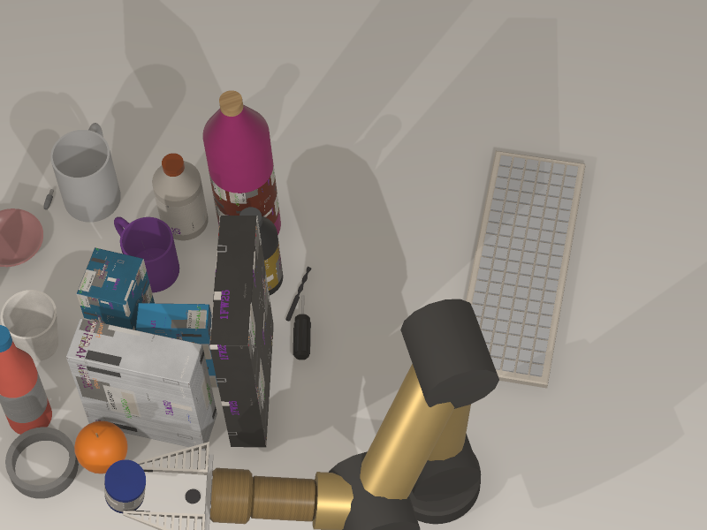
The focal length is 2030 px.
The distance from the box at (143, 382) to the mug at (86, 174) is 1.5 feet.
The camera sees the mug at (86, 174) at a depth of 9.6 feet.
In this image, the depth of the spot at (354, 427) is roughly 8.9 feet.
